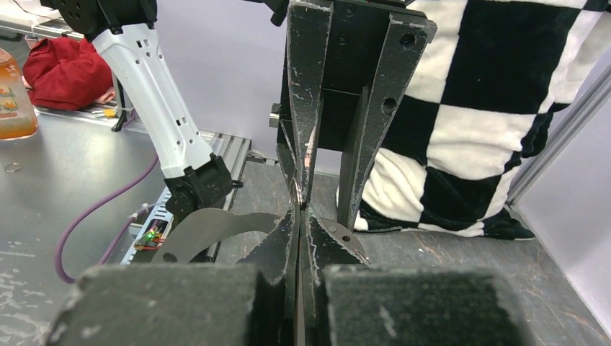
Please report the distance between the lens and the spot at pixel 522,278. Use centimeters. Tell me briefly. Estimated at 61.3 centimetres.
How much greater is the camera distance to the spot at pixel 228,179 than to the spot at pixel 290,156, in centimeters? Tell me briefly. Close to 26.6 centimetres.
What distance separates the spot at pixel 291,264 from the camera, in centimeters? Tell me briefly. Somewhere near 7.8 centimetres.
